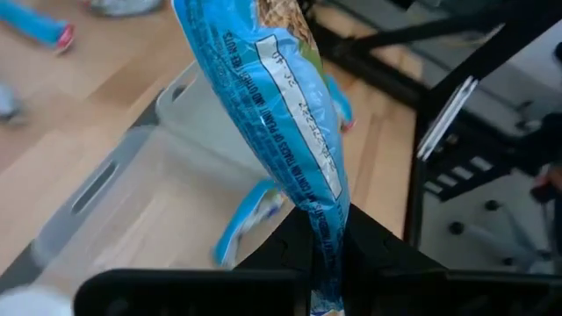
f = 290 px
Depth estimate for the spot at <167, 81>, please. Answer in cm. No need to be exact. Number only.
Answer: 41
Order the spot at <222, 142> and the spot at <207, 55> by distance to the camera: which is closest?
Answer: spot at <207, 55>
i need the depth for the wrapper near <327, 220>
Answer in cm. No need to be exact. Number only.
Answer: 8
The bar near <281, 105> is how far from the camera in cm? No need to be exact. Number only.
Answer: 7
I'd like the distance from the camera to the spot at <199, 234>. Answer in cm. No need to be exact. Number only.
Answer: 33
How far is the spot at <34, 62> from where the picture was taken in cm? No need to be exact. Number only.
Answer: 36
